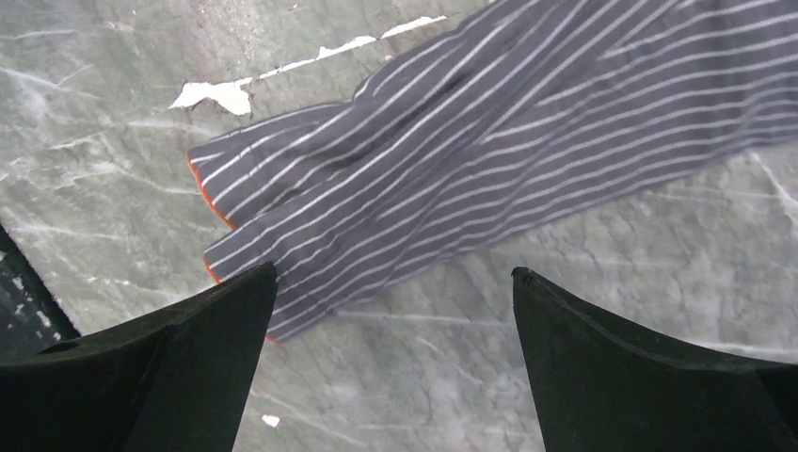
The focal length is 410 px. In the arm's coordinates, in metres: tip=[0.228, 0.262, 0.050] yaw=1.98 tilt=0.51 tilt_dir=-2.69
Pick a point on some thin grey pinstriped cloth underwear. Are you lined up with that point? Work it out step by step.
Thin grey pinstriped cloth underwear: at (572, 101)
Spot straight below the gripper: (395, 244)
Error right in the picture: about 0.068 m
Error up in the picture: about 0.059 m
Picture right, in the arm's axes = (cos(yaw), sin(yaw)) = (cos(1.98), sin(1.98)) = (-0.398, 0.917)
Picture up, in the arm's axes = (-sin(yaw), cos(yaw)) = (-0.917, -0.398)
Move = error right * picture right + error up * picture up = 0.068 * (-0.398, 0.917) + 0.059 * (-0.917, -0.398) = (-0.081, 0.039) m
Goal = tip + move = (0.228, 0.262) + (-0.081, 0.039) = (0.147, 0.301) m
Length of the move = sqrt((-0.081)^2 + 0.039^2) = 0.090 m
Lined up (within 0.02 m)? 0.090 >= 0.02, so no
